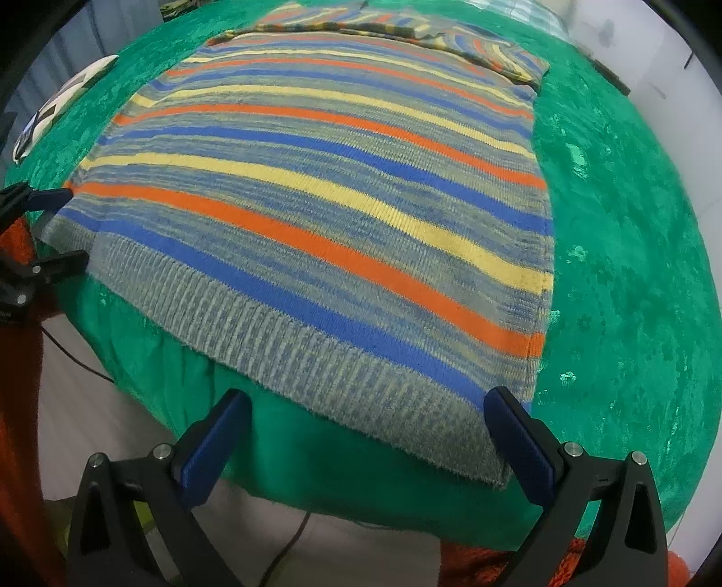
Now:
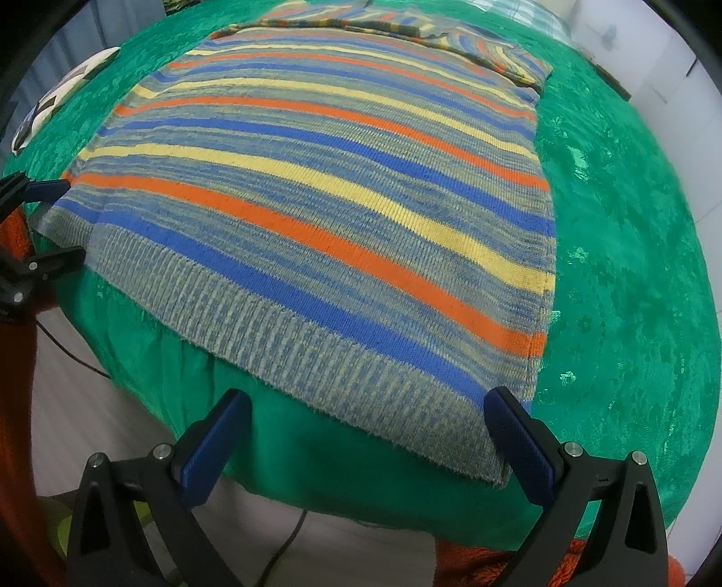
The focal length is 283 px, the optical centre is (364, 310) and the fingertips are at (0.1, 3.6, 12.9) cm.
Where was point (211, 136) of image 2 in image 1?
[209, 144]
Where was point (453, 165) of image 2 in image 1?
[449, 166]
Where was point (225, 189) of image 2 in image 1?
[223, 197]
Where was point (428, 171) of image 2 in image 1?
[423, 173]
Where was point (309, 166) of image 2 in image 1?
[305, 172]
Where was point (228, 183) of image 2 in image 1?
[226, 191]
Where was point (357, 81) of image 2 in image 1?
[353, 85]
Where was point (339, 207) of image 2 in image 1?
[334, 213]
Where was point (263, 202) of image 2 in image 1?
[260, 209]
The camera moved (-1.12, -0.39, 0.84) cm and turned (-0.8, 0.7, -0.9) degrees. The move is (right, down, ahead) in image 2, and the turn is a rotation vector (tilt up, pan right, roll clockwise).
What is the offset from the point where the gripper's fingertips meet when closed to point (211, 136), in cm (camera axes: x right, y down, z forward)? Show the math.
Match in image 1: (209, 144)
Lens distortion: too large to triangulate
Depth ≈ 12.6 cm
Right of the camera ≈ -9.1 cm
Down from the camera ≈ -10.4 cm
Offset = (right, down, depth) − fingertips = (-9.1, -10.4, 12.6) − (0.1, 3.6, 12.9) = (-9.2, -14.0, -0.3) cm
Between the fingers? no
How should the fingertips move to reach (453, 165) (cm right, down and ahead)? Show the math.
Match in image 1: (449, 166)
Lens distortion: too large to triangulate
Depth ≈ 13.1 cm
Right of the camera ≈ 4.8 cm
Down from the camera ≈ -7.7 cm
Offset = (right, down, depth) − fingertips = (4.8, -7.7, 13.1) − (0.1, 3.6, 12.9) = (4.7, -11.3, 0.2) cm
Between the fingers? no
